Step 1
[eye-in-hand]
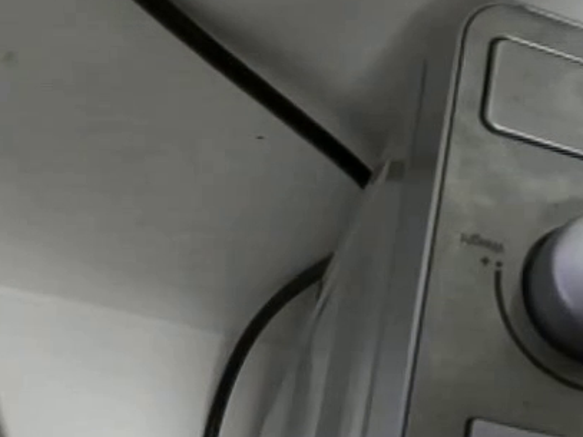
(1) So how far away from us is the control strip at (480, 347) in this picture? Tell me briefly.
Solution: About 0.195 m from the camera.
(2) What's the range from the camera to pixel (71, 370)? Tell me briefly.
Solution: Estimated at 0.490 m.
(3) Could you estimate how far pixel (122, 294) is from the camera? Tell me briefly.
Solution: 0.486 m, roughly.
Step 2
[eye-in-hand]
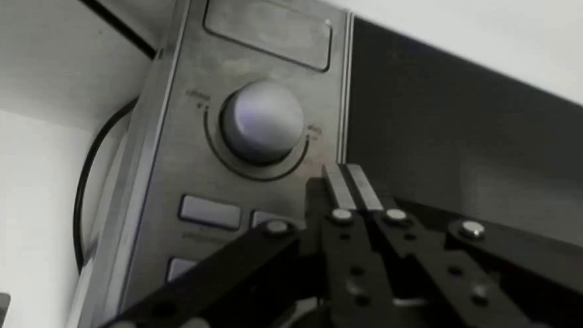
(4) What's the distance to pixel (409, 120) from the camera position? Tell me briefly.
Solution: Estimated at 0.221 m.
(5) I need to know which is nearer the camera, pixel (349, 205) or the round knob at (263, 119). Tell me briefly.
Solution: Pixel (349, 205).
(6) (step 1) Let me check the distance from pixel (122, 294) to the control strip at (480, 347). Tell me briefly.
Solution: Close to 0.313 m.
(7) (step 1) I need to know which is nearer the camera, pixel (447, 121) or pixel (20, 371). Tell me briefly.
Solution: Looks like pixel (447, 121).
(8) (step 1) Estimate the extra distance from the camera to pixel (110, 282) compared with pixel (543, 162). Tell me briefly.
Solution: Around 0.255 m deeper.
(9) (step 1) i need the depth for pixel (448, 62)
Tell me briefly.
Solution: 0.231 m, roughly.
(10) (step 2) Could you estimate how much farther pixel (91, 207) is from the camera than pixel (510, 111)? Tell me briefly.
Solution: 0.165 m.
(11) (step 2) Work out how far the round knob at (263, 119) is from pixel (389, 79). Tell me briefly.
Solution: I'd say 0.082 m.
